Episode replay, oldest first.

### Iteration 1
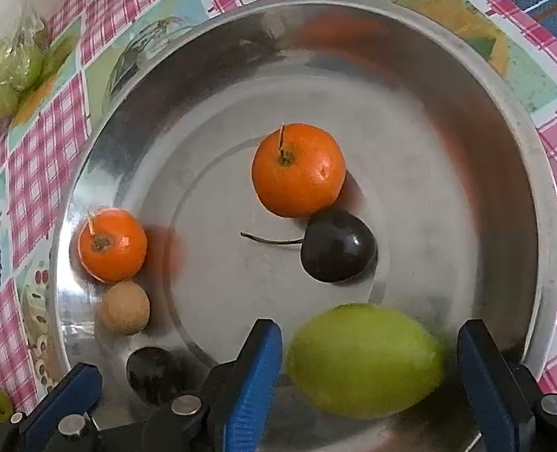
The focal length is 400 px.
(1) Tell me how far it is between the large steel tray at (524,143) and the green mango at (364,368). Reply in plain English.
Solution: Close to 8.5 cm.

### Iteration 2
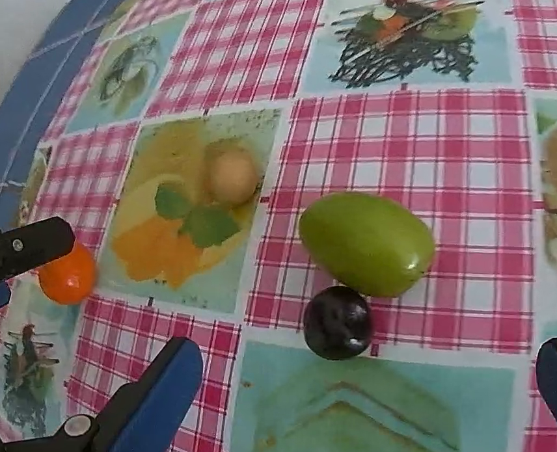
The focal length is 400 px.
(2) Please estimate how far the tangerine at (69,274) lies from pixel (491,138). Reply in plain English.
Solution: That's roughly 23.8 cm.

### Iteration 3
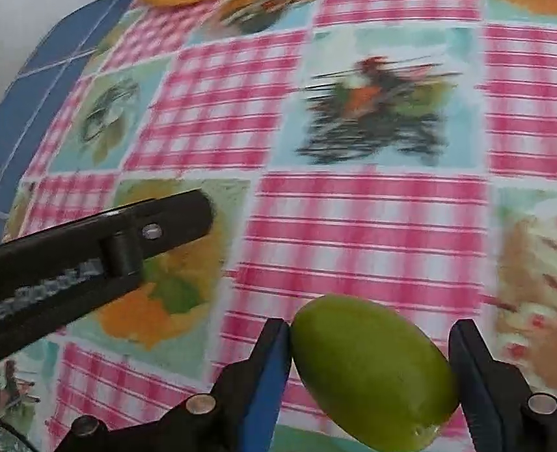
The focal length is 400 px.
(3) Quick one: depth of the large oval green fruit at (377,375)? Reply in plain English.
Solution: The camera is 9.3 cm from the large oval green fruit at (377,375).
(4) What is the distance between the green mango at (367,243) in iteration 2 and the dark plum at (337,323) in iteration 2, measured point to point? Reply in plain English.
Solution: Best guess: 3.1 cm.
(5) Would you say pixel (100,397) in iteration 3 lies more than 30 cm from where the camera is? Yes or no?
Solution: no
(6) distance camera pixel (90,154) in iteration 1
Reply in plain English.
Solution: It's about 20.2 cm away.
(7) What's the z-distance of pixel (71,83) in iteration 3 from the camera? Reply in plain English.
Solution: The camera is 40.5 cm from pixel (71,83) in iteration 3.
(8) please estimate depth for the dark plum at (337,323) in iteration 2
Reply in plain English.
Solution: Maybe 13.8 cm.
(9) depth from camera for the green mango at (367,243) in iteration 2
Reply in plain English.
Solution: Around 13.4 cm.
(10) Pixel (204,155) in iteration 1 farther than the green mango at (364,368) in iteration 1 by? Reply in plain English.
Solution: 9.4 cm farther.
